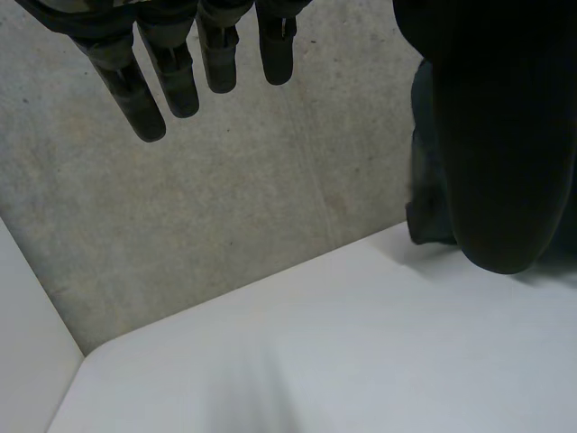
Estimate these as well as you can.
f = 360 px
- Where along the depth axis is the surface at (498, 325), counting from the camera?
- The surface at (498, 325) has a depth from the camera of 435 mm.
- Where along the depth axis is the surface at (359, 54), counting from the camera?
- The surface at (359, 54) has a depth from the camera of 705 mm.
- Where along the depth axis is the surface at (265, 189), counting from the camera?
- The surface at (265, 189) has a depth from the camera of 726 mm.
